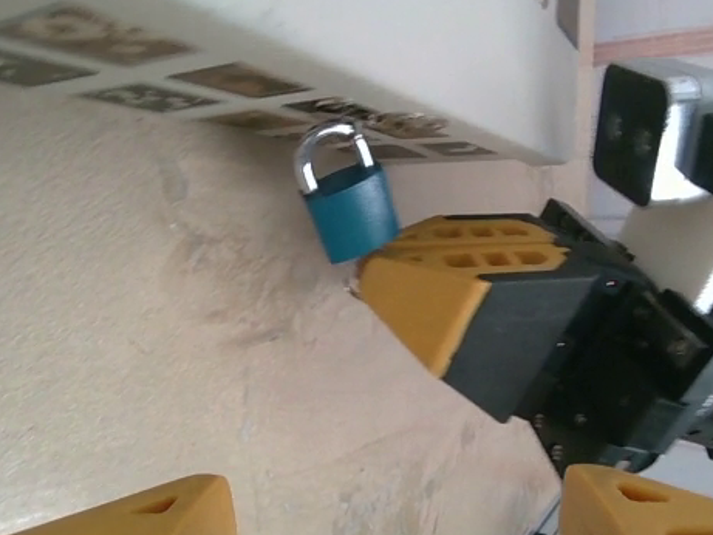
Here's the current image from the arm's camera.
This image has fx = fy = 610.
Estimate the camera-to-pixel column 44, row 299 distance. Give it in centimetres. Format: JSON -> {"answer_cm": 15.0}
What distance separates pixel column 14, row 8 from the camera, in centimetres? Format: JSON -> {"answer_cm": 9.2}
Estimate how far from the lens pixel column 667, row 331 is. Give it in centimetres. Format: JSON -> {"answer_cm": 18.2}
